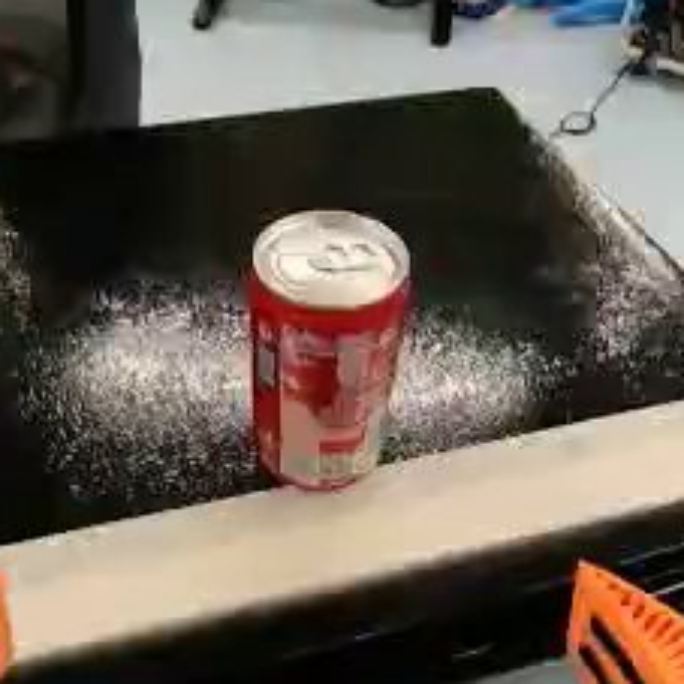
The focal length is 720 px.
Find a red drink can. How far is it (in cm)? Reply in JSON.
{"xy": [323, 387], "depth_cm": 26.4}
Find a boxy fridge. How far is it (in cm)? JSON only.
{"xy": [109, 251], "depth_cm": 42.9}
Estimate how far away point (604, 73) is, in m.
2.54
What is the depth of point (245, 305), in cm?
39.9
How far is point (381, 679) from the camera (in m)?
0.28
